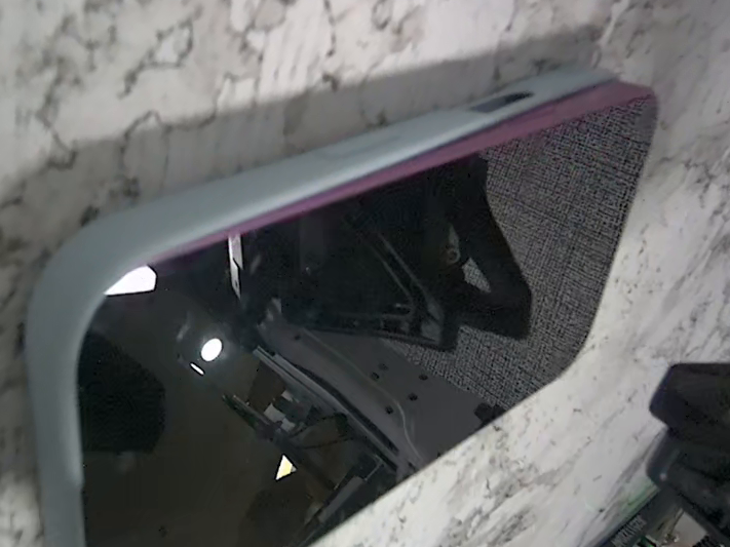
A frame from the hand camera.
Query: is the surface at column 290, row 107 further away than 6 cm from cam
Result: Yes.
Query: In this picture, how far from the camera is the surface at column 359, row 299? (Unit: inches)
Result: Maybe 4.4 in.
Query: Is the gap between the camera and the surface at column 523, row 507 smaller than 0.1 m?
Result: No.
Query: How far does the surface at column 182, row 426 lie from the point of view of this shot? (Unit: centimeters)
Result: It's roughly 9.3 cm from the lens.
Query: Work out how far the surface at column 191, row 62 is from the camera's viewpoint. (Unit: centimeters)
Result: Roughly 8.7 cm.
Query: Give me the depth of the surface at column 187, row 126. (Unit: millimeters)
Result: That's 90 mm.
